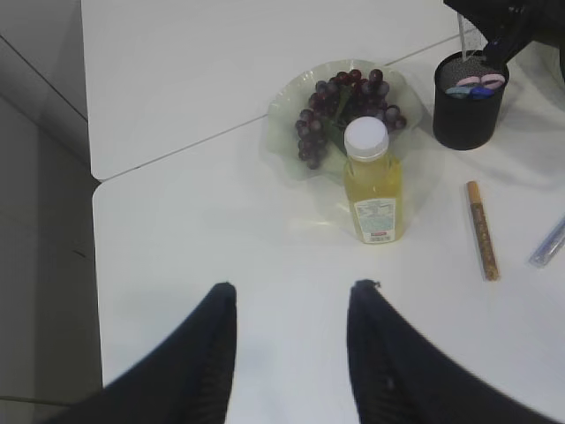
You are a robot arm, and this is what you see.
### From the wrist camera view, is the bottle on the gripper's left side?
nope

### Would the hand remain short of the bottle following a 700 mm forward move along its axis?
nope

